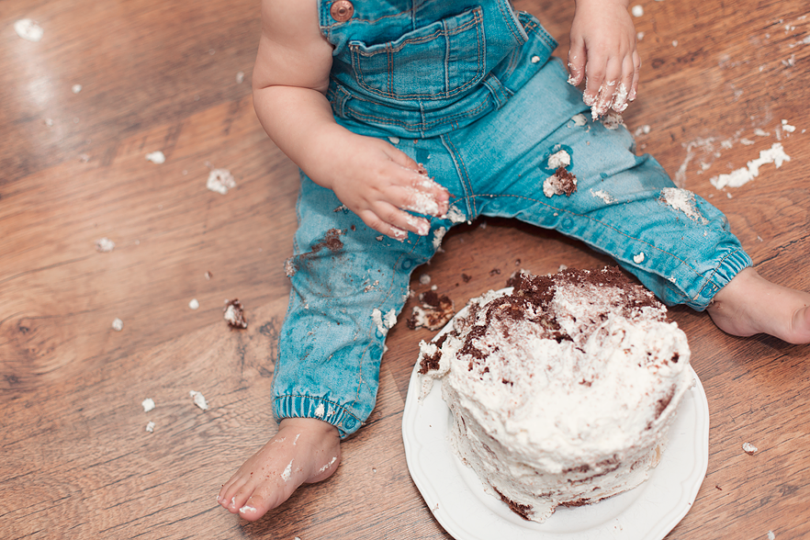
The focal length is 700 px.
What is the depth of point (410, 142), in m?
0.499
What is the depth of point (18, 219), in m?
0.583
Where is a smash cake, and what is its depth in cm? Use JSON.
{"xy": [561, 386], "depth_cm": 39.0}
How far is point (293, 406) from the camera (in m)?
0.479
